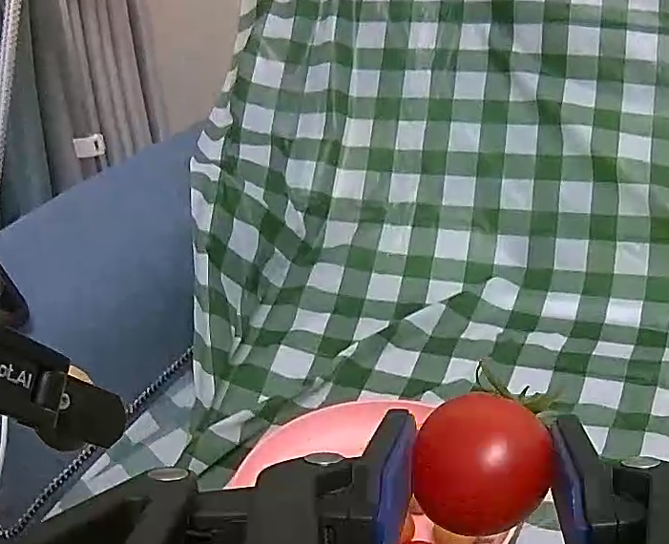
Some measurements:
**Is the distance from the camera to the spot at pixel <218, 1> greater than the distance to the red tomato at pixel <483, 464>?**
Yes

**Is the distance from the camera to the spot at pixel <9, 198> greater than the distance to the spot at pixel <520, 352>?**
Yes

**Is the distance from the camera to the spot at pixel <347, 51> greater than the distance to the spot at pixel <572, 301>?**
Yes

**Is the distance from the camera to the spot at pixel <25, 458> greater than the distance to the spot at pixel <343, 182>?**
No

